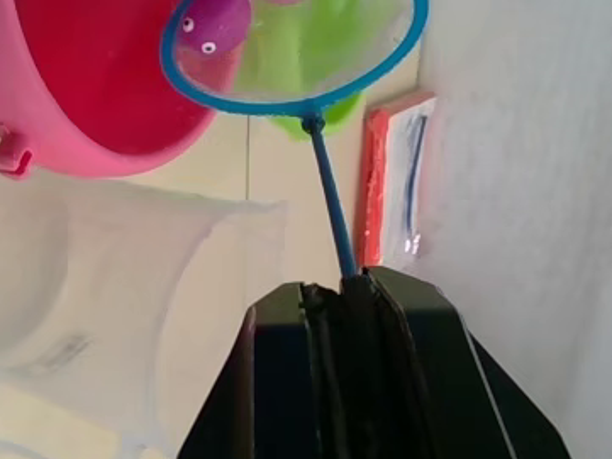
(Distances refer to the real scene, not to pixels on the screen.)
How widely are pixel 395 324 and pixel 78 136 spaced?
130 mm

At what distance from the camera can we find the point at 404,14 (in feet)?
0.633

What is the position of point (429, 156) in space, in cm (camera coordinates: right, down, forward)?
(14.8, -8.6, 81.6)

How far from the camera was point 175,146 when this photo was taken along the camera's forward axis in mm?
204

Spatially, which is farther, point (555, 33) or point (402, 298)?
point (555, 33)

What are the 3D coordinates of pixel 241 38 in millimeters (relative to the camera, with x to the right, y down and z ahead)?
(-19, -56, 198)

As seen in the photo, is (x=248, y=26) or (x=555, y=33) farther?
(x=555, y=33)

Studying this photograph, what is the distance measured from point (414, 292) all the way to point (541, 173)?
0.738 meters

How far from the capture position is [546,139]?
0.751 metres

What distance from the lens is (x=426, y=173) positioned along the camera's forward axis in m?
0.827

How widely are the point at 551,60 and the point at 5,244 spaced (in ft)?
2.023

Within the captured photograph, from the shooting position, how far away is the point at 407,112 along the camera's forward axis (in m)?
0.692

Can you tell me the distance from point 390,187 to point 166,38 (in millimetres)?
520

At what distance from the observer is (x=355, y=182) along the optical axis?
63.8 cm

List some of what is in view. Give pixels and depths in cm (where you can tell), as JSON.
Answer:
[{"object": "magenta fish", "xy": [224, 5], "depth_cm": 19.9}, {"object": "round blue-rimmed net", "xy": [294, 24]}]

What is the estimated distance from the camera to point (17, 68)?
16.0 centimetres

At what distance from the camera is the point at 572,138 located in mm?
738
